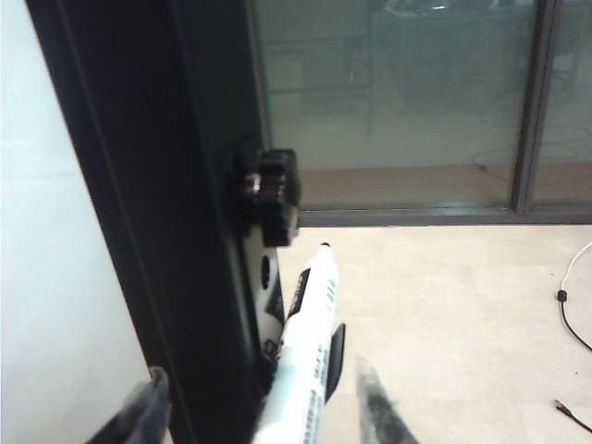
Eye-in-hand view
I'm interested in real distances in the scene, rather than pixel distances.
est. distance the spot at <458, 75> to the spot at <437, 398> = 1.15 m
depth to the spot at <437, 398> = 1.09 m
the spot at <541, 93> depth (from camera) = 1.57 m
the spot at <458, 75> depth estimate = 1.59 m
